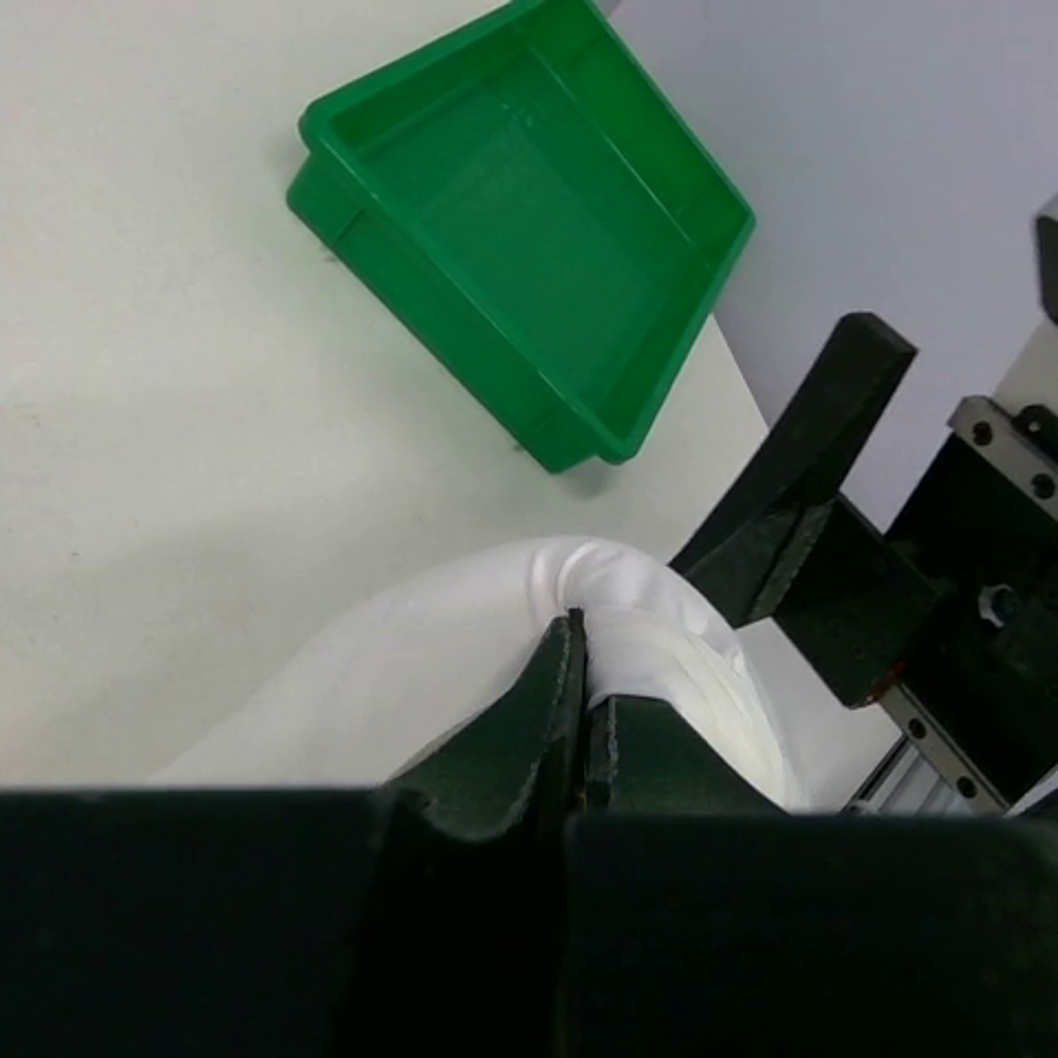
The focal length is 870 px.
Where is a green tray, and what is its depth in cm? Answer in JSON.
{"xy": [508, 181], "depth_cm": 62.2}
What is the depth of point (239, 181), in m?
0.450
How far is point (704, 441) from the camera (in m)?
0.677
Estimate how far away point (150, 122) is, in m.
0.424
